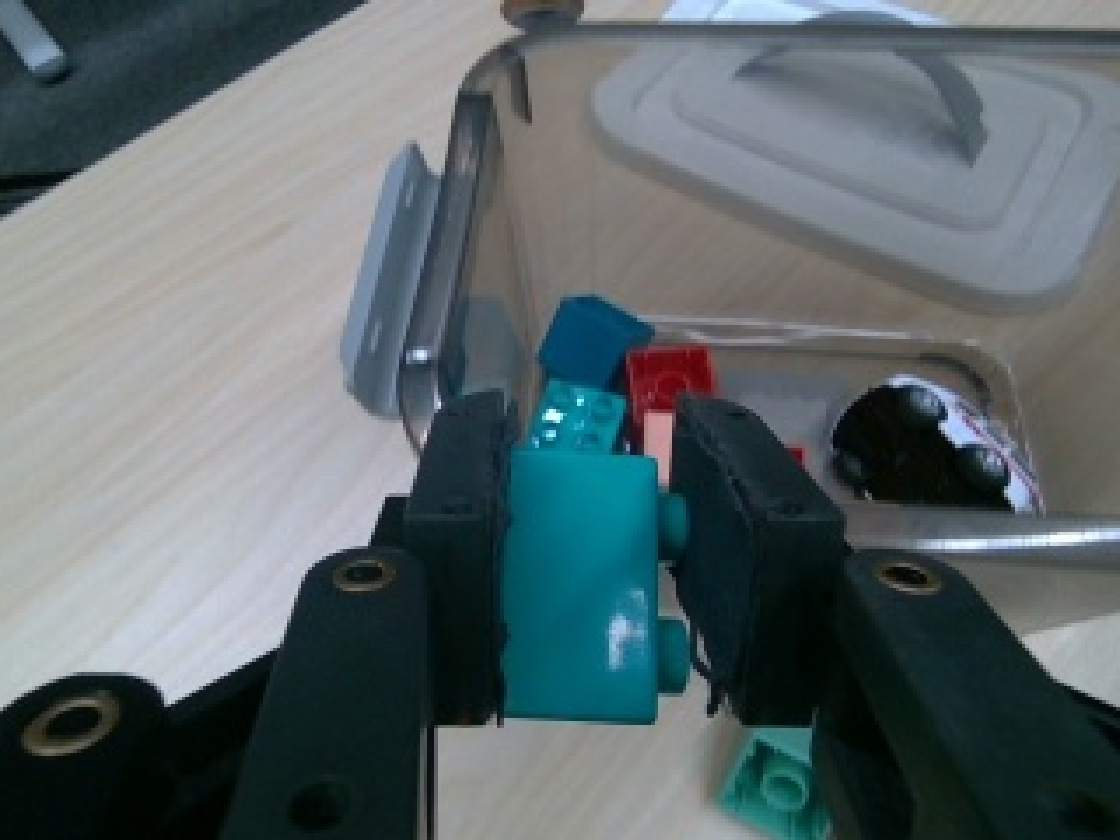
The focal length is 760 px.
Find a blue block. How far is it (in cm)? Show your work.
Position in the image: (593, 334)
Edge pixels: (574, 383), (613, 305)
Size in pixels = sqrt((613 - 574)^2 + (383 - 305)^2) = 87 px
Real size ≈ 3.5 cm
Distance = focal length * real size / size in pixels = 760 * 3.5 / 87 = 30.6 cm
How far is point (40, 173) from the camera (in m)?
1.332
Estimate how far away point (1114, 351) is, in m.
0.314
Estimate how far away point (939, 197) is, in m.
0.324
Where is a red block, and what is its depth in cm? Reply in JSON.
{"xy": [666, 369], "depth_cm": 29.5}
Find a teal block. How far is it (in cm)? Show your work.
Position in the image: (593, 652)
Edge pixels: (595, 456), (595, 719)
Size in pixels = 719 - 456 = 263 px
Real size ≈ 3.3 cm
Distance = focal length * real size / size in pixels = 760 * 3.3 / 263 = 9.5 cm
